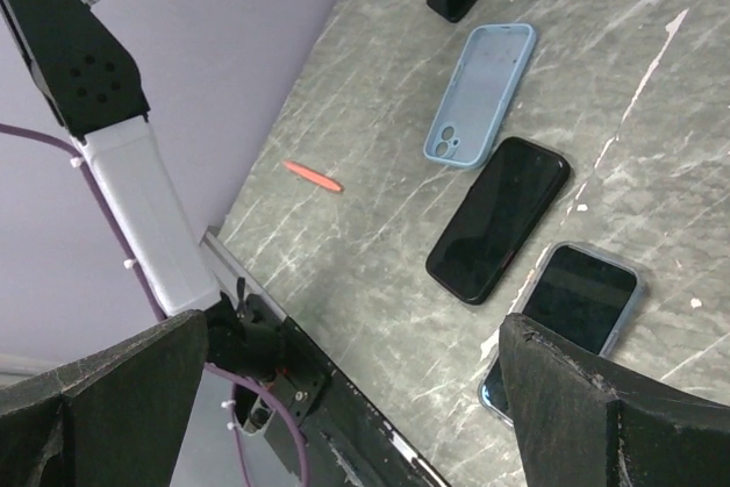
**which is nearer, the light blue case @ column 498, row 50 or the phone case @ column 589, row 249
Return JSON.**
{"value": "phone case"}

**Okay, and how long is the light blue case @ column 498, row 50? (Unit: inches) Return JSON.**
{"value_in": 6.1}

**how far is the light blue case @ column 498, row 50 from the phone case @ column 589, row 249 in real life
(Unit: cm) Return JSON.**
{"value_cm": 23.9}

